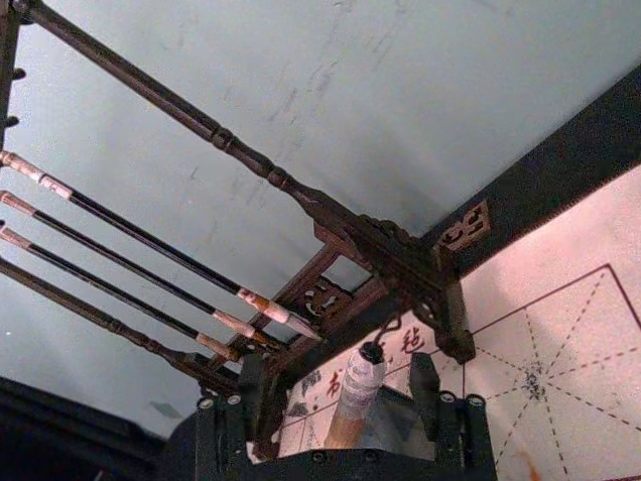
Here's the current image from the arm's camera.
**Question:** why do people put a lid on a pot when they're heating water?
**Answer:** The lid traps heat and steam, so the water boils faster and uses less energy.

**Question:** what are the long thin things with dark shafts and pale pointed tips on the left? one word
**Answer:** Brushes

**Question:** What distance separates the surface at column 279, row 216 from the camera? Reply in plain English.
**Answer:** Seen from the camera, the surface at column 279, row 216 lies at a depth of 0.420 m.

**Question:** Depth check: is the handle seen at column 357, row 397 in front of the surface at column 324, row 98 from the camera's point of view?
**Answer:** Yes.

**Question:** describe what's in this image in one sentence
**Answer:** A wrist camera view of a dark carved wooden rack with calligraphy brushes hanging from it, next to a pale mat printed with dashed grid lines and red characters, with black gripper jaws around a light-coloured cylindrical object at the bottom.

